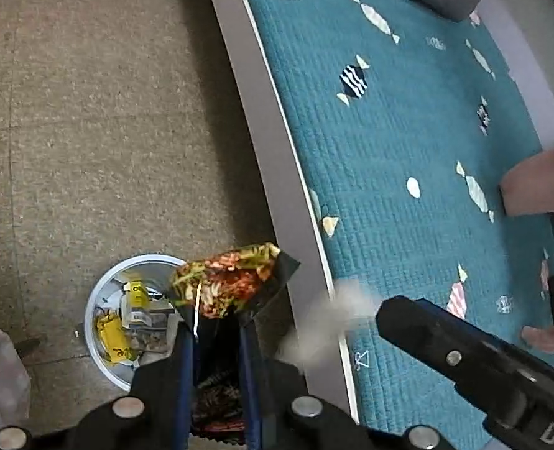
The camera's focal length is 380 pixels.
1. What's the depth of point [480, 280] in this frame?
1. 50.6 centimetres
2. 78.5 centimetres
2
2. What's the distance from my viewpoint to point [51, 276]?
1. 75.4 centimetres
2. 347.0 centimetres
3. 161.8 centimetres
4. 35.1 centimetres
1
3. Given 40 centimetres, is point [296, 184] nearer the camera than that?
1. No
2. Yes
1
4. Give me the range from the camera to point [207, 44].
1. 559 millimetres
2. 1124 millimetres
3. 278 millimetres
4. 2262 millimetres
2
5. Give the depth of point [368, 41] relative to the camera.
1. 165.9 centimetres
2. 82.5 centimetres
2
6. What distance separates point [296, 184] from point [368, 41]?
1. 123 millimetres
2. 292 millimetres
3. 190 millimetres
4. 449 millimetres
4
